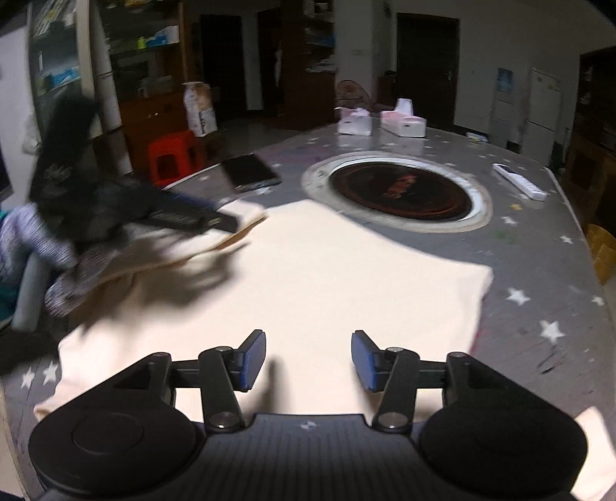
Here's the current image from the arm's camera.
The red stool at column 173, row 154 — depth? 168.6 centimeters
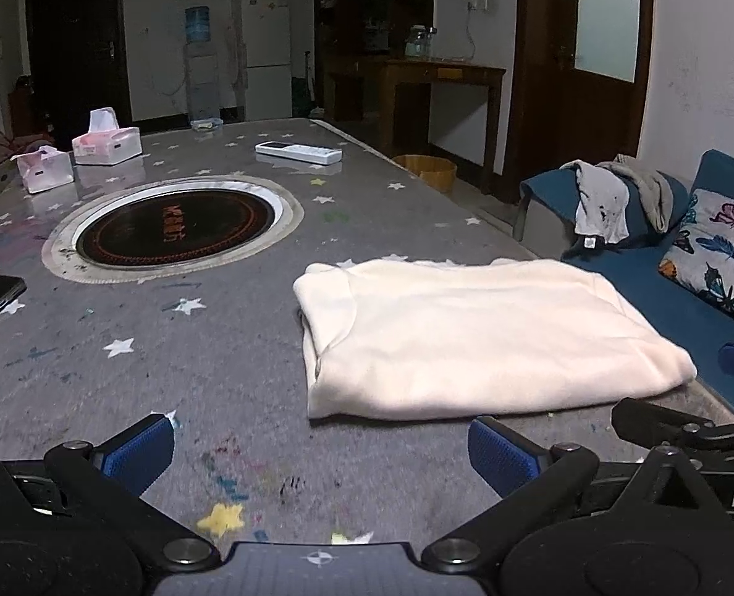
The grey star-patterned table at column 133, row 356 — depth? 28.6 centimeters
